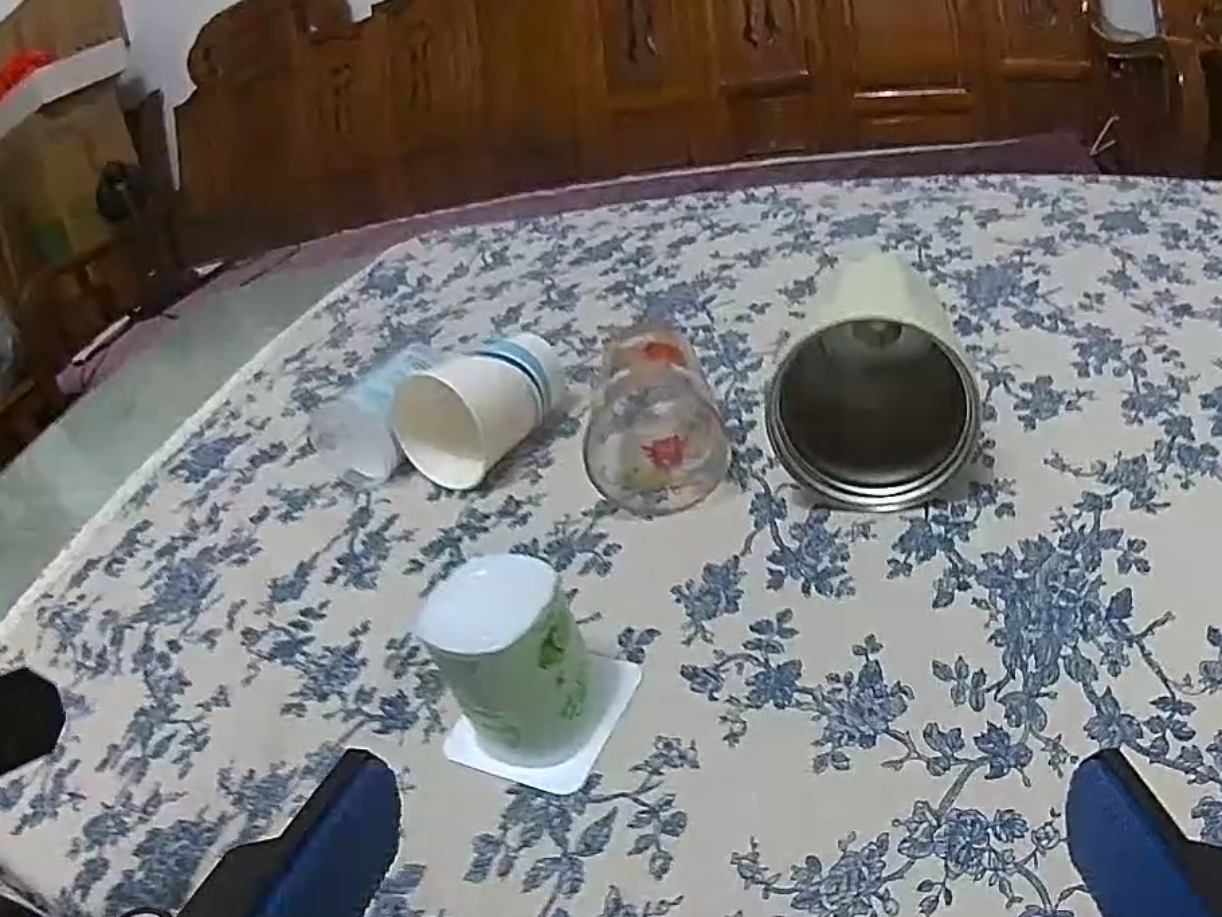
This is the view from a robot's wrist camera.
Out of the green cup at x=502, y=634 and the white square coaster at x=614, y=677, which is closer in?
1. the white square coaster
2. the green cup
Answer: 2
The green cup at x=502, y=634 — how long is it?
1. 12 centimetres
2. 8 centimetres
Answer: 2
The green cup at x=502, y=634 width?
1. 3 centimetres
2. 5 centimetres
3. 7 centimetres
Answer: 2
